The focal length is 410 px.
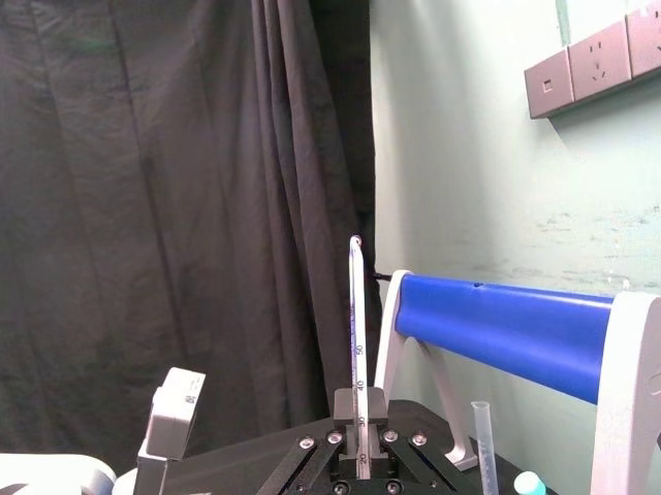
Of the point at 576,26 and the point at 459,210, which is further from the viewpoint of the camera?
the point at 459,210

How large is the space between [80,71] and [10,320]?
68.0 cm

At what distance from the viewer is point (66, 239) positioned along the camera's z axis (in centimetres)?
107.0

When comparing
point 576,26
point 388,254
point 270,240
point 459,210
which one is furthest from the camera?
point 388,254

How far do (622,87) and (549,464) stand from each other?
69.8cm

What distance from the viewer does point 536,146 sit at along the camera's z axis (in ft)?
2.443

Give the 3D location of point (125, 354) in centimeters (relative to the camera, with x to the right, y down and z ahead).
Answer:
(-57.0, 27.4, 110.1)

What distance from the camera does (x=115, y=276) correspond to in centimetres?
109.1

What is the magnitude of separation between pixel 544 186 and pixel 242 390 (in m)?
0.915

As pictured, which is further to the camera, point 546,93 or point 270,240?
point 270,240

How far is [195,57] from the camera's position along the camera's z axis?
3.598ft

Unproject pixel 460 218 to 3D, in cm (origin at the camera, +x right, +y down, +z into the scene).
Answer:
(30.3, -8.7, 98.1)

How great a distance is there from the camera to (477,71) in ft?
2.793

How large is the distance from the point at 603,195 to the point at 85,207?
1.174m

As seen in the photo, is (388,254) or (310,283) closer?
(310,283)

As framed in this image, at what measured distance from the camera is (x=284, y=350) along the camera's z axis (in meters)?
1.013

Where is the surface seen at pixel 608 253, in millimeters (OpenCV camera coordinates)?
(439, -1, 645)

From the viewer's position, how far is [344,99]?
1144 mm

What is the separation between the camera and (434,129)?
40.08 inches

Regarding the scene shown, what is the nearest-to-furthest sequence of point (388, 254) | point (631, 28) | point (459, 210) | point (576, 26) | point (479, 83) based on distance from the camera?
point (631, 28) < point (576, 26) < point (479, 83) < point (459, 210) < point (388, 254)

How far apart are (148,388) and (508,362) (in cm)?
106.0

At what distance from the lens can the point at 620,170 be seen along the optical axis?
1.997ft

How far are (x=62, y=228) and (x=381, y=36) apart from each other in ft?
3.400
